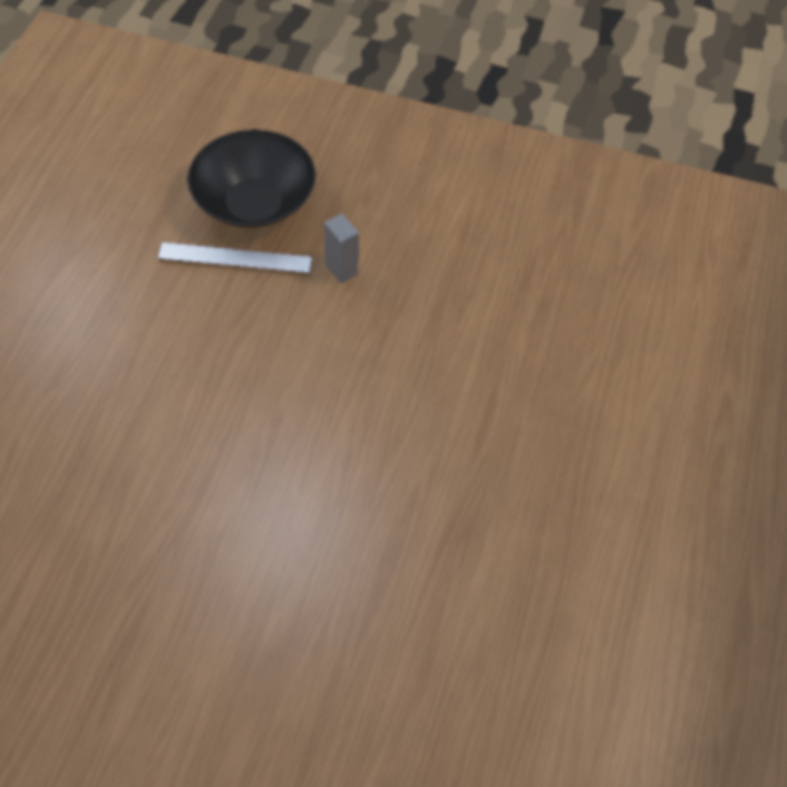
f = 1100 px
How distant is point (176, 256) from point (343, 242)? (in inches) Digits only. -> 7.5
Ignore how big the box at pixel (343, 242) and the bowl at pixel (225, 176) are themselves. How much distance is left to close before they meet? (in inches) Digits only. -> 2.0
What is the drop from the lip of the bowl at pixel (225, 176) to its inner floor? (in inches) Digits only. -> 1.5
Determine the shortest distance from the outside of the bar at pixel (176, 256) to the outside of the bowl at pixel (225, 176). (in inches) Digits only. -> 1.0
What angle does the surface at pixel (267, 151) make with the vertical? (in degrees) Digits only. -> 43
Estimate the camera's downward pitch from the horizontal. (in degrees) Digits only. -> 59
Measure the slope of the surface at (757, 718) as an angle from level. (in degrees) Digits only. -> 0
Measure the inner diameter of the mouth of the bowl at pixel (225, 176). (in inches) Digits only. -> 5.4
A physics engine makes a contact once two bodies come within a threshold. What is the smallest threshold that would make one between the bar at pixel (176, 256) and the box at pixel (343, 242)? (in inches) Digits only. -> 0.6
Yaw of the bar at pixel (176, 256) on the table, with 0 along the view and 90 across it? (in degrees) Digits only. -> 88
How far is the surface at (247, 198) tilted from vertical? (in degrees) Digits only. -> 90
